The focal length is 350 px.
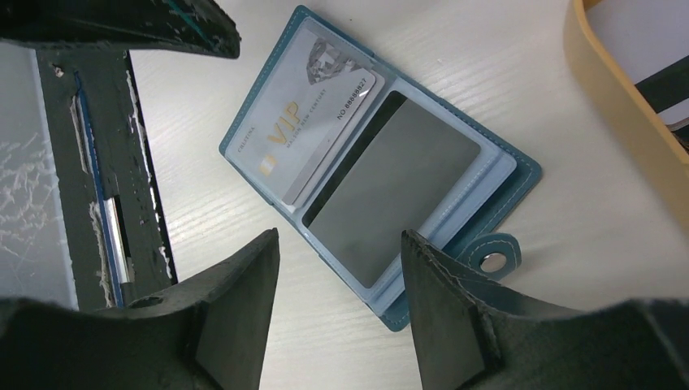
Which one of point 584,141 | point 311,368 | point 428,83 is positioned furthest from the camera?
point 311,368

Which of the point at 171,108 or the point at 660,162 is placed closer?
the point at 660,162

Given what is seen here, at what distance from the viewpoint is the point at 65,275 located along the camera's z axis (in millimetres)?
303

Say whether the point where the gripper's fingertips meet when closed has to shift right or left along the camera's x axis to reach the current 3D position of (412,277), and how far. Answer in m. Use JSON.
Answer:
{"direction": "right", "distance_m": 0.027}

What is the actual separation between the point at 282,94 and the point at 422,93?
8.0 cm

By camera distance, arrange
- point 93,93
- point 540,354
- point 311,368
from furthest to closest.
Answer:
1. point 93,93
2. point 311,368
3. point 540,354

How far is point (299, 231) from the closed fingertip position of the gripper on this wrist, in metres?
0.054

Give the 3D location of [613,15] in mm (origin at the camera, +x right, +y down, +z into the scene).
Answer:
(99, -66, 127)

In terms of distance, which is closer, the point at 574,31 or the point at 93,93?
the point at 574,31

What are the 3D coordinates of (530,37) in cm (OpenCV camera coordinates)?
(8.4, -7.1, 15.5)

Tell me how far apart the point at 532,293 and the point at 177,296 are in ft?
0.467

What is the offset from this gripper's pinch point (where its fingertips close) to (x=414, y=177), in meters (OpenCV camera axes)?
(0.036, -0.026, 0.017)

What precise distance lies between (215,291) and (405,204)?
4.15 inches

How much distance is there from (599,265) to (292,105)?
0.165 metres

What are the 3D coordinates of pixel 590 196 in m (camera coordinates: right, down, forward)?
(0.103, 0.000, 0.144)

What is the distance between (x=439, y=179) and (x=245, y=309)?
103 mm

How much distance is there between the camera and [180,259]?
0.814 feet

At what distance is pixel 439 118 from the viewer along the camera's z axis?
163 millimetres

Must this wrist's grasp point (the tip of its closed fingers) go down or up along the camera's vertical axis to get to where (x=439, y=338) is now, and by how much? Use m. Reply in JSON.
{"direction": "down", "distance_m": 0.020}

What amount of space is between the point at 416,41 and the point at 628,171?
110 millimetres

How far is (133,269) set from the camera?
0.268m

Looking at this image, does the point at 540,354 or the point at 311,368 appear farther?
the point at 311,368

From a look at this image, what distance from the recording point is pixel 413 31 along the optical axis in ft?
0.585

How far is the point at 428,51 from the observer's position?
175mm

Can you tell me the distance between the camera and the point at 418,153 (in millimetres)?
166

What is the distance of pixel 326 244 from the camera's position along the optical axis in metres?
0.185

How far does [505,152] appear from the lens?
0.150 metres
